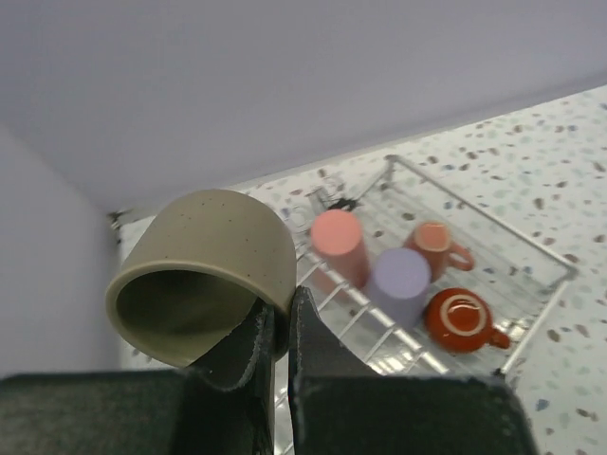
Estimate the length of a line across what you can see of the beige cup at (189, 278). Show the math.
True size ≈ 6.2 cm
Edge pixels: (108, 288), (295, 266)
Size in the image = √((295 − 108)² + (288 − 266)²) = 188 px
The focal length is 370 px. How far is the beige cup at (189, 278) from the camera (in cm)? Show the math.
Depth = focal length × true size / size in the image = 370 × 6.2 / 188 = 12.2 cm
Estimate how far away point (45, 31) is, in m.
0.410
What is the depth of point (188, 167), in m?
0.654
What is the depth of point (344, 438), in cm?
3.0
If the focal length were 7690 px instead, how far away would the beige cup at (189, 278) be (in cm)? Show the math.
Depth = focal length × true size / size in the image = 7690 × 6.2 / 188 = 253.6 cm
